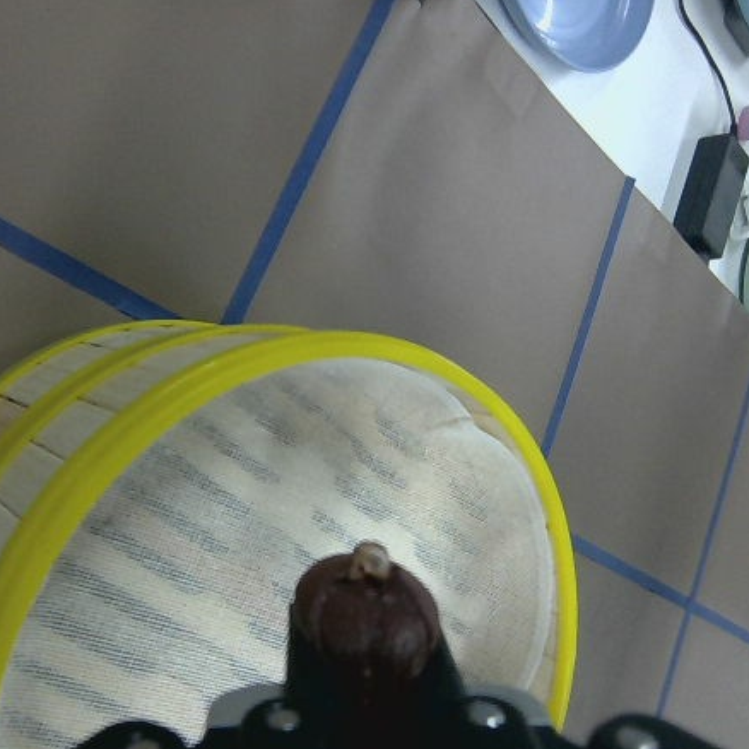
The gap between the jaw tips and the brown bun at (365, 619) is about 0.028 m.
